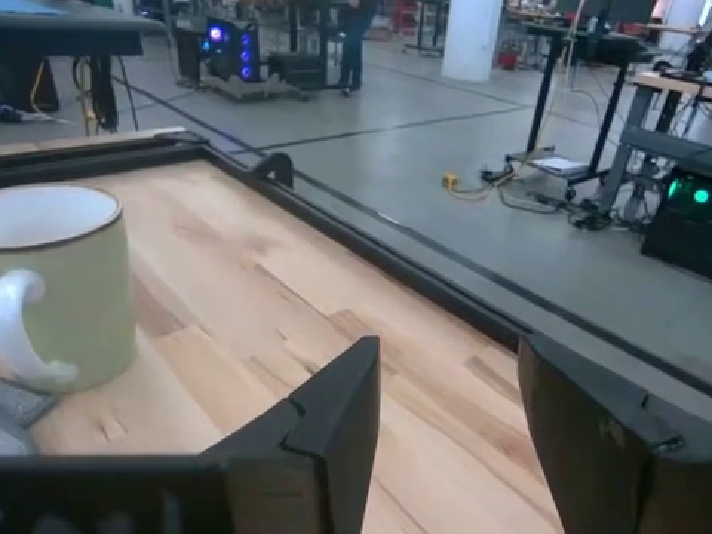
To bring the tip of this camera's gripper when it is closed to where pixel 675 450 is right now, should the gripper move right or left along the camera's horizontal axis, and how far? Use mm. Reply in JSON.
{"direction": "right", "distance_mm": 17}

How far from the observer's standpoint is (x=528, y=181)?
10.744 feet

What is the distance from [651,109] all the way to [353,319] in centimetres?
296.5

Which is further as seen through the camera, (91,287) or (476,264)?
(476,264)

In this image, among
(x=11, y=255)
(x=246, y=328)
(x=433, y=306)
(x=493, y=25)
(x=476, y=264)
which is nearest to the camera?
(x=11, y=255)

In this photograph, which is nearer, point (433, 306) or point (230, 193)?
point (433, 306)

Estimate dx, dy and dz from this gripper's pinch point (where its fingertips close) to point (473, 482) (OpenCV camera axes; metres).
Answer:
(0.053, 0.117, 0.187)

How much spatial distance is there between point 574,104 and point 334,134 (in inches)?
104.47

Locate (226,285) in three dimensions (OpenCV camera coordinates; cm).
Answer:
(-12.2, 1.8, 47.3)

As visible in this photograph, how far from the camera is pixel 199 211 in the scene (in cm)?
60.7

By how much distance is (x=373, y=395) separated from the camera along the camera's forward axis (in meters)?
0.095

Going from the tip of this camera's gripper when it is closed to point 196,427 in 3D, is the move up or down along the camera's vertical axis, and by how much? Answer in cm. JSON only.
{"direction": "down", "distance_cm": 8.7}

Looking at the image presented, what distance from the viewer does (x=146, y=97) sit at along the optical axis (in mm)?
4564

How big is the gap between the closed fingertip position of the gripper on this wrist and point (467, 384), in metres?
0.280

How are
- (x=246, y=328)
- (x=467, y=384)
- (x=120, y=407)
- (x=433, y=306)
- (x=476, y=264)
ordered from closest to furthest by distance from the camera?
(x=120, y=407), (x=467, y=384), (x=246, y=328), (x=433, y=306), (x=476, y=264)

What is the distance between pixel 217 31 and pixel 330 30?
1.100m

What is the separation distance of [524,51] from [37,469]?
6.921 m

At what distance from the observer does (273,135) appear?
381.6cm

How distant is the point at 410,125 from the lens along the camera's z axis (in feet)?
14.044

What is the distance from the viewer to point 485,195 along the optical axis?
3.033 m

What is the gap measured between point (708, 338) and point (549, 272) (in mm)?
709

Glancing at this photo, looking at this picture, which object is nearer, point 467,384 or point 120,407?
point 120,407

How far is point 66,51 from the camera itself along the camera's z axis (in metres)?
0.960

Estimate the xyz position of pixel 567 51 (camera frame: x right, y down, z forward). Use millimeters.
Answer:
(1249, -1276, 2723)

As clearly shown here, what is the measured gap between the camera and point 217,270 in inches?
19.51

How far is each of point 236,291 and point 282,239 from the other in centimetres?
11.3

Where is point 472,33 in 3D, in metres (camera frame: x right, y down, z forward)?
(1.361, -2.721, 5.484)
